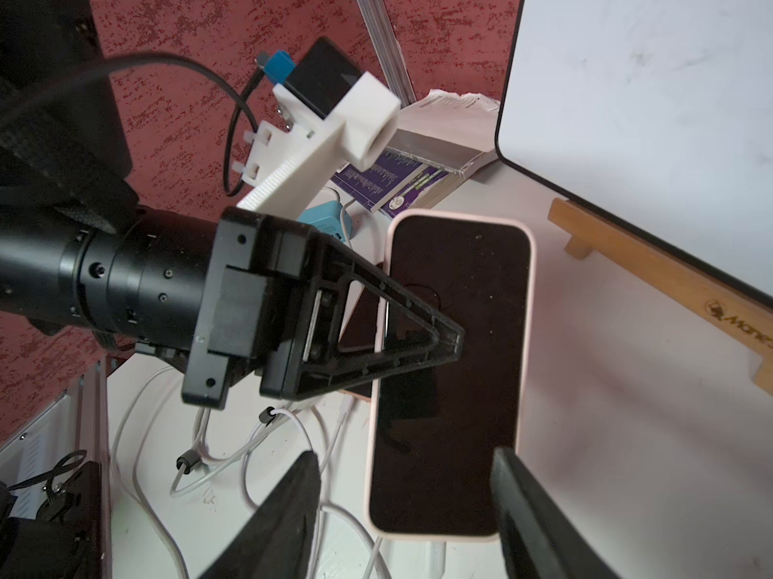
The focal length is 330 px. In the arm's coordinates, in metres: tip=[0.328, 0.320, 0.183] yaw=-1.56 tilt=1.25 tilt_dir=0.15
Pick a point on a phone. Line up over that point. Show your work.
Phone: at (444, 411)
Where the gripper would land: (477, 530)
Error right in the image ≈ -0.002 m
Error up in the image ≈ 0.040 m
Image right, in the arm's axes = (cos(yaw), sin(yaw)) = (cos(-1.56), sin(-1.56)) = (0.011, -1.000)
Image up, in the arm's axes = (-sin(yaw), cos(yaw)) = (1.000, 0.011)
Move = error right · image right + error up · image up = -0.002 · (0.011, -1.000) + 0.040 · (1.000, 0.011) = (0.040, 0.002) m
Goal = tip + move = (0.328, 0.320) + (0.040, 0.002) = (0.368, 0.322) m
Distance to move = √(0.040² + 0.002²) = 0.040 m
Lined up before the move (within 0.02 m)? 0.040 ≥ 0.02, so no
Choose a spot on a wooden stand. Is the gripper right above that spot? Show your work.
Wooden stand: at (685, 282)
Where the gripper would land: (477, 530)
Error right in the image ≈ 0.145 m
Error up in the image ≈ 0.112 m
Image right, in the arm's axes = (cos(yaw), sin(yaw)) = (cos(-1.56), sin(-1.56)) = (0.011, -1.000)
Image up, in the arm's axes = (-sin(yaw), cos(yaw)) = (1.000, 0.011)
Move = error right · image right + error up · image up = 0.145 · (0.011, -1.000) + 0.112 · (1.000, 0.011) = (0.114, -0.144) m
Goal = tip + move = (0.328, 0.320) + (0.114, -0.144) = (0.442, 0.176) m
Distance to move = √(0.114² + (-0.144)²) = 0.184 m
Lined up (within 0.02 m)? 0.184 ≥ 0.02, so no
